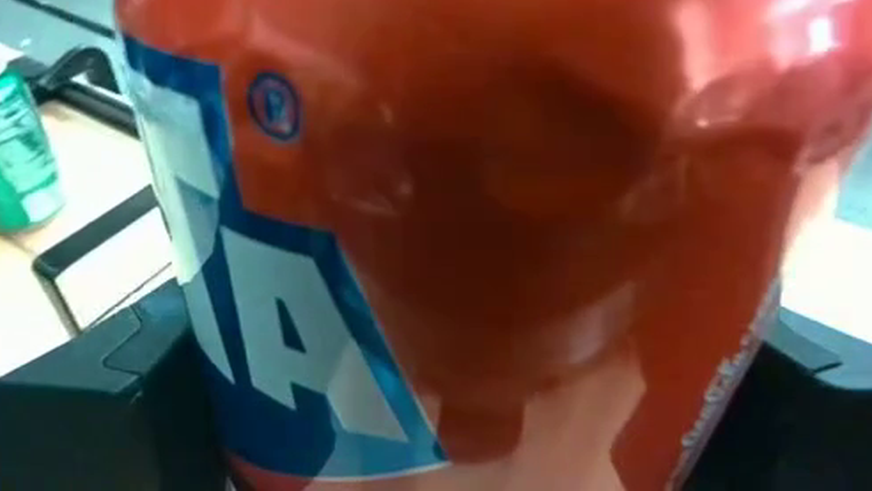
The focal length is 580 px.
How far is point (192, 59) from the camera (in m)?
0.053
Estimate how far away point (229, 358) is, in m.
0.063
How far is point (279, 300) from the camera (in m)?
0.057
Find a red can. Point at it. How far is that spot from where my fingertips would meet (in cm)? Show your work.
Where the fingertips would meet: pixel (452, 266), depth ≈ 10.9 cm
Red can: pixel (511, 73), depth ≈ 4.8 cm
Ahead = object depth - fingertip depth = 4.8 - 10.9 = -6.1 cm
Right of the fingertips ≈ -0.1 cm
Down from the fingertips ≈ -2.6 cm
Total distance = √(ahead² + right² + down²) = √((-6.1)² + (-0.1)² + (-2.6)²) = 6.6 cm
